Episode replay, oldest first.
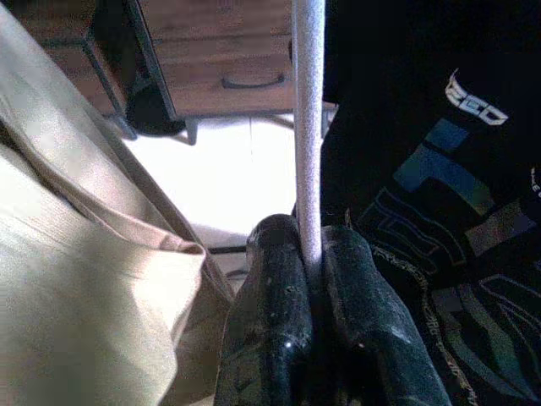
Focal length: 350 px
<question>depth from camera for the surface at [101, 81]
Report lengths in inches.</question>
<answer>Around 32.7 inches.</answer>
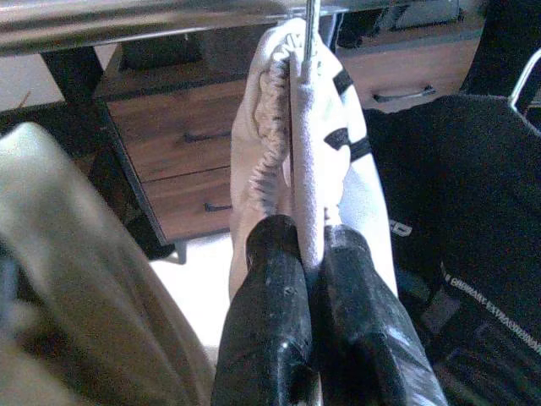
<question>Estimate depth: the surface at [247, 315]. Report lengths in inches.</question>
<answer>Around 2.4 inches.</answer>
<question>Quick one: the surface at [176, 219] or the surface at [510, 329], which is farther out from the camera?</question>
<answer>The surface at [176, 219].</answer>
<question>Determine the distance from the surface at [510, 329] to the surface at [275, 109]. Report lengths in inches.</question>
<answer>Around 10.6 inches.</answer>
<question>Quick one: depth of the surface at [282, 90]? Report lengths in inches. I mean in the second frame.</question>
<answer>Around 4.0 inches.</answer>
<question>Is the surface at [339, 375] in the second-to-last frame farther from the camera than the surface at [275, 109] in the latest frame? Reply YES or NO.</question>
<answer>NO.</answer>
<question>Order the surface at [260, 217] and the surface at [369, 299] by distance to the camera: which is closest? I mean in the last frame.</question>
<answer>The surface at [369, 299].</answer>
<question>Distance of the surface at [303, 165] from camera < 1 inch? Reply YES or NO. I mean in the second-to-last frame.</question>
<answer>NO.</answer>
